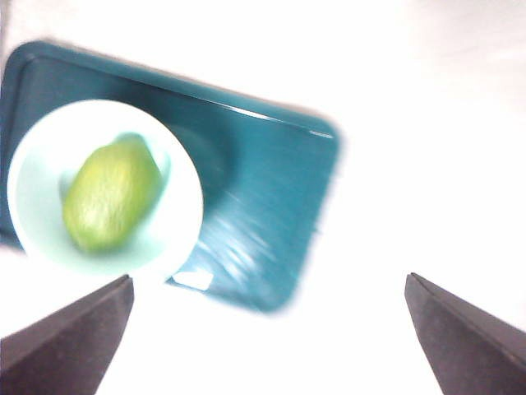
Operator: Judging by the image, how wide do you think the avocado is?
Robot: 4.9cm.
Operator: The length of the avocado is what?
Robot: 7.9cm.
